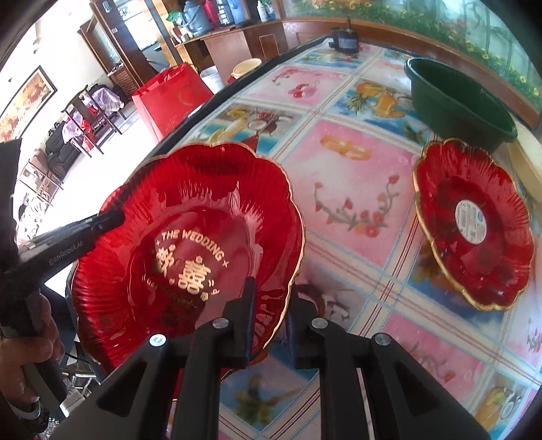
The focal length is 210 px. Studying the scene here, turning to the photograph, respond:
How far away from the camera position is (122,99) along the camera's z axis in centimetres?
268.4

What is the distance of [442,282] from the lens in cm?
12.1

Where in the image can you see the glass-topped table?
(355,176)

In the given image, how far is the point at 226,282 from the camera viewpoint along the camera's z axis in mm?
150

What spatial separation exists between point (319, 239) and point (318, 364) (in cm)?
11.0

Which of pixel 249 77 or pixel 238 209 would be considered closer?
pixel 238 209

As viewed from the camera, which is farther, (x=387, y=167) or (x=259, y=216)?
(x=387, y=167)

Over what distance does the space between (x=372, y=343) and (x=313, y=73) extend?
0.39 metres

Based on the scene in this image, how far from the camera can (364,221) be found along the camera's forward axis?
15.9 centimetres

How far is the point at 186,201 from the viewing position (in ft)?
0.59

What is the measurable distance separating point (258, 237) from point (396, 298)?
11.4cm

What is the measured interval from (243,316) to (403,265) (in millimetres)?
128

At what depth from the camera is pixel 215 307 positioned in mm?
144

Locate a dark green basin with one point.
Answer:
(460, 101)

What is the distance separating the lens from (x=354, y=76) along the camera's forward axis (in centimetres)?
26.0

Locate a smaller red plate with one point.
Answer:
(474, 223)

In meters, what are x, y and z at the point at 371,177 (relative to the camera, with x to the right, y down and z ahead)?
(0.096, -0.048, 0.174)

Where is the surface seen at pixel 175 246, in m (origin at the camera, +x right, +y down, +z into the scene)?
(-0.080, 0.015, 0.167)

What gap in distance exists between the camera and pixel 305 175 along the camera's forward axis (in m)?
0.19

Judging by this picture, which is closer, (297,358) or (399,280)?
(297,358)
